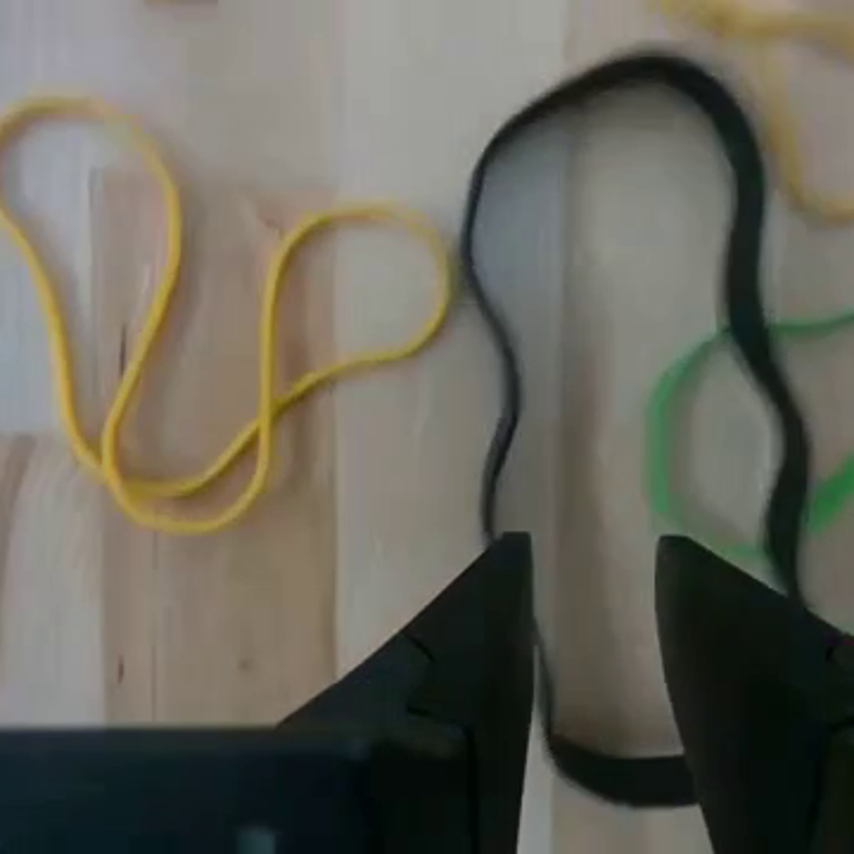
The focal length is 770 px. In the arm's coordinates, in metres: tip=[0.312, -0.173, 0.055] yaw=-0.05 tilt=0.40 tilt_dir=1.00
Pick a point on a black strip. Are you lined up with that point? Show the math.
Black strip: at (629, 781)
Going straight down, the gripper lands at: (534, 528)
Error right in the picture ≈ 0.021 m
Error up in the picture ≈ -0.053 m
Picture right, in the arm's axes = (cos(yaw), sin(yaw)) = (cos(-0.05), sin(-0.05)) = (0.999, -0.050)
Picture up, in the arm's axes = (-sin(yaw), cos(yaw)) = (0.050, 0.999)
Move = error right × picture right + error up × picture up = 0.021 × (0.999, -0.050) + (-0.053) × (0.050, 0.999) = (0.018, -0.054) m
Goal = tip + move = (0.312, -0.173) + (0.018, -0.054) = (0.330, -0.227) m
Distance to move = √(0.018² + (-0.054)²) = 0.057 m
Lined up (within 0.02 m)? 0.057 ≥ 0.02, so no
